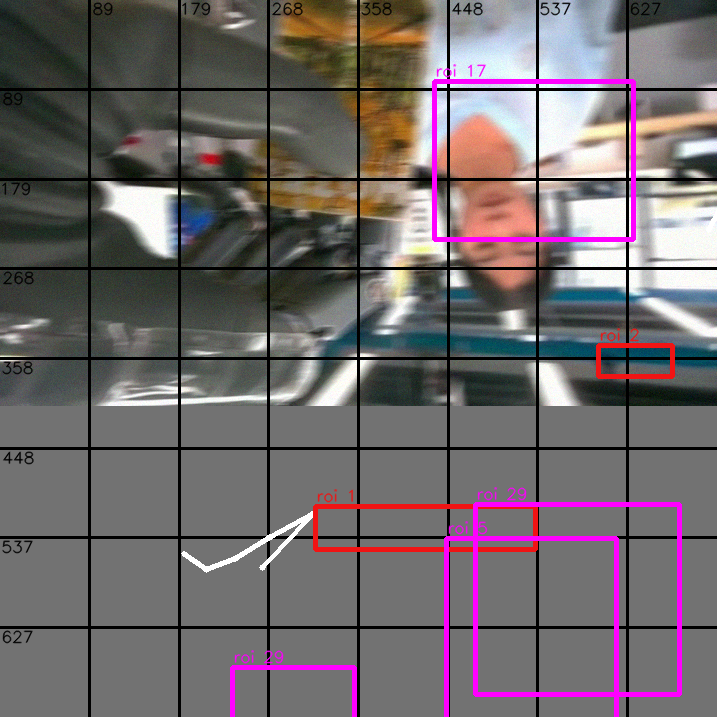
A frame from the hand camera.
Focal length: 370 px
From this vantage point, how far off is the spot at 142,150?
1.22 meters
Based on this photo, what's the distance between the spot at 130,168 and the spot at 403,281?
1.35 meters
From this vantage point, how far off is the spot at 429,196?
1.89 meters
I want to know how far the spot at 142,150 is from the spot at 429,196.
1.29 meters
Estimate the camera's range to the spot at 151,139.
1.22 meters
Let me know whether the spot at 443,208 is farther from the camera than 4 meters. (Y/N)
N
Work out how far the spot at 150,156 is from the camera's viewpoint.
1.21 meters
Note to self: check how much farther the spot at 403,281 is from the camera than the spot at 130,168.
0.79 meters
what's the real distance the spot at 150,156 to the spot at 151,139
0.06 meters
